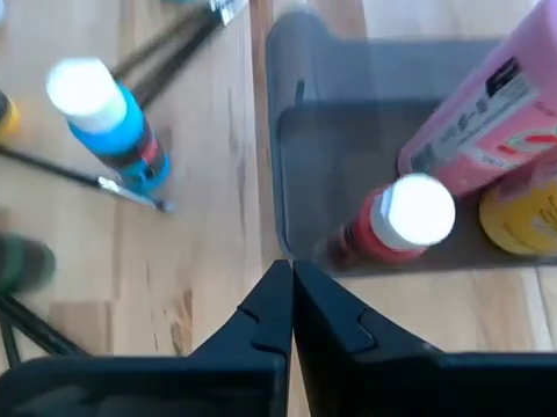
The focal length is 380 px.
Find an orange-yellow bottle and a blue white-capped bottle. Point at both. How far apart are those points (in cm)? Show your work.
Orange-yellow bottle: pixel (552, 206), depth ≈ 18.4 cm
Blue white-capped bottle: pixel (96, 103), depth ≈ 15.7 cm
Offset in the image plane ≈ 21.8 cm
Depth offset = 18.4 - 15.7 = 2.7 cm
Straight-line distance = sqrt(offset in the image plane^2 + depth offset^2) = sqrt(21.8^2 + 2.7^2) = 22.0 cm
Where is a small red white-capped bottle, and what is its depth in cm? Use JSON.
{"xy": [404, 221], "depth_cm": 13.9}
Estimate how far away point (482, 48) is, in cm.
22.6
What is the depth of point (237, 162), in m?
0.256
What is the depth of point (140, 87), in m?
0.268
